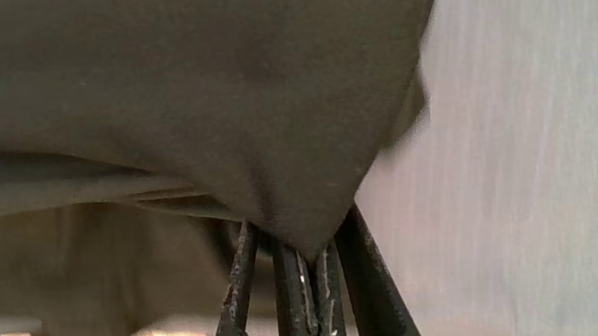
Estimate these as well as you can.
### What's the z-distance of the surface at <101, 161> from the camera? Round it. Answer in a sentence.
The distance from the camera to the surface at <101, 161> is 14 cm.

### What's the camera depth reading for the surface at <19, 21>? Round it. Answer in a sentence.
From the lens, the surface at <19, 21> is about 14 cm away.

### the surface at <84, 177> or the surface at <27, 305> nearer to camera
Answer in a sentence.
Looking at the surface at <84, 177> and the surface at <27, 305>, what sits nearer the lens is the surface at <84, 177>.

